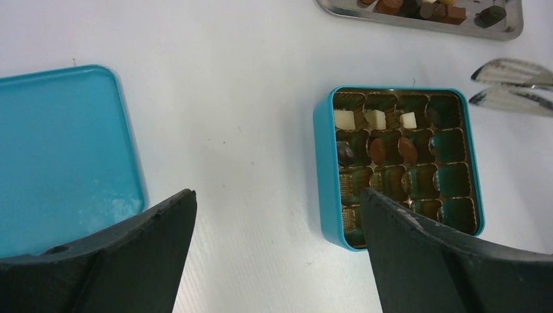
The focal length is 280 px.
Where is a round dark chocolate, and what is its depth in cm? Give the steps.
Position in the image: (346, 156)
Edges: (344, 142), (347, 165)
Span in pixels = √((347 - 344)² + (165 - 142)²) = 23 px
True span ≈ 2.9 cm
Depth = focal length · true span / span in pixels = 280 · 2.9 / 23 = 35.3 cm
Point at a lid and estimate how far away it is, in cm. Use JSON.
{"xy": [72, 192], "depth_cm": 29.9}
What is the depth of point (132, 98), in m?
0.324
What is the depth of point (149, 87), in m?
0.329
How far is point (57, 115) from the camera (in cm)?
30.5
